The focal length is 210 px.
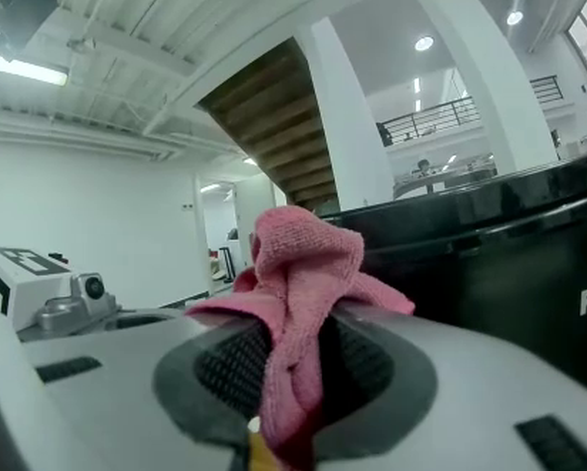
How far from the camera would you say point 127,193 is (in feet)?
8.388

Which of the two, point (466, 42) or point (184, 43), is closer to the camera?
point (466, 42)

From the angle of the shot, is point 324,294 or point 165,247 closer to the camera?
point 324,294

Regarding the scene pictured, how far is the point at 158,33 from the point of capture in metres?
1.122

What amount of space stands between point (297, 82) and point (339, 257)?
2330 mm

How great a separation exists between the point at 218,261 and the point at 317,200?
6.938 feet

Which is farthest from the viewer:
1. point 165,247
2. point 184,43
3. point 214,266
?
point 214,266

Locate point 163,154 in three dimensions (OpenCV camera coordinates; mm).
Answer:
(-2013, -1159, 2830)

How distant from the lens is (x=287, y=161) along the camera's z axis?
2.761 meters

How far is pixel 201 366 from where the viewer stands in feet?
0.221

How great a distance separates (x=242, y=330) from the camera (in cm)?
8.2

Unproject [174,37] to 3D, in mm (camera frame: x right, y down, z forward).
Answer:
(-1061, -1645, 1220)

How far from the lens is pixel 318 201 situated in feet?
11.151

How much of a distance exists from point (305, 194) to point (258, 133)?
1.280 meters

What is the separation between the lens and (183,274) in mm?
3242

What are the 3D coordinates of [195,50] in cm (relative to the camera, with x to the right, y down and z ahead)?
(-93.6, -166.8, 143.1)

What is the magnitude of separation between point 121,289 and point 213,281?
1.522 metres

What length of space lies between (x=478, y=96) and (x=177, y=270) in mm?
3873

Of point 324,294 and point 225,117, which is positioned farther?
point 225,117

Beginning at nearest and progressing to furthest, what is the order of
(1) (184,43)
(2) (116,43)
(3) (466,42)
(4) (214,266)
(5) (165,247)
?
(3) (466,42)
(2) (116,43)
(1) (184,43)
(5) (165,247)
(4) (214,266)

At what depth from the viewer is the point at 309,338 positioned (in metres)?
0.097

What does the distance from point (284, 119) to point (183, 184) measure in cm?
216.8

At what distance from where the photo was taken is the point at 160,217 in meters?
2.984
